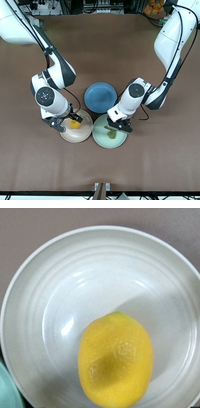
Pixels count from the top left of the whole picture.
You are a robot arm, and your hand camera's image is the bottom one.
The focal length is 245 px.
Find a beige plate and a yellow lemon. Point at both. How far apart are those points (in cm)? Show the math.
Beige plate: at (170, 295), depth ~ 21.9 cm
Yellow lemon: at (115, 360), depth ~ 17.6 cm
Difference across the image ~ 6.9 cm
Depth difference = 21.9 - 17.6 = 4.3 cm
Total distance = sqrt(difference across the image**2 + depth difference**2) = sqrt(6.9**2 + 4.3**2) = 8.1 cm
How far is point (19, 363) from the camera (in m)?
0.233
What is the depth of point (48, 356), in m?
0.242
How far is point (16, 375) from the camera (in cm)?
23.0
